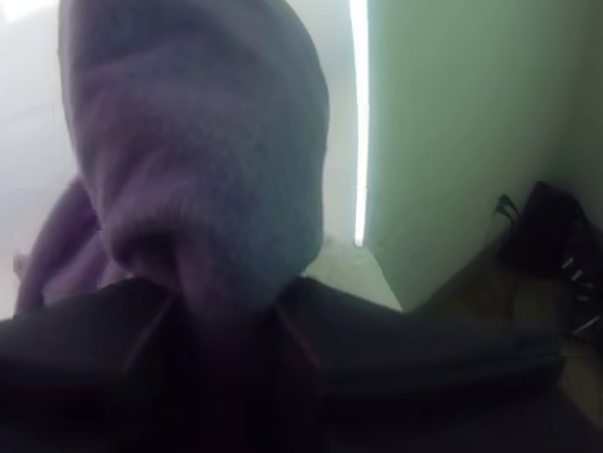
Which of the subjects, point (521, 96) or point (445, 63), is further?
point (521, 96)

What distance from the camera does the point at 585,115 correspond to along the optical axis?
1.234 m

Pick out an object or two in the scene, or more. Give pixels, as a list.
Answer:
- cloth (196, 102)

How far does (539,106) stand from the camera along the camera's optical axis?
1.040m

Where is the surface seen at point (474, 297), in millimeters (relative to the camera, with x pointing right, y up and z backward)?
(578, -250, -1413)

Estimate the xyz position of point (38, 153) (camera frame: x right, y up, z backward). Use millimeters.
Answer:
(-261, 67, -390)

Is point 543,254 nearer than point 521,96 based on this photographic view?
No

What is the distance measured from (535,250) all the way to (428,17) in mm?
1143

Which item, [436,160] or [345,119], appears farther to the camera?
[436,160]

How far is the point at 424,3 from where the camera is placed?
0.562 m

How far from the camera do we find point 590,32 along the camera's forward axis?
105.1cm

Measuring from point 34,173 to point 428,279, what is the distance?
1.028 metres

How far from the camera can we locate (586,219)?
1433 millimetres

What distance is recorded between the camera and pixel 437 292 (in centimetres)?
132.6

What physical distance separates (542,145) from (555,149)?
16.7 cm

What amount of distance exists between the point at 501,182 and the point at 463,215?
0.552ft

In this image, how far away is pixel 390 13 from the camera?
536mm

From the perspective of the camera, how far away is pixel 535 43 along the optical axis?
33.39 inches
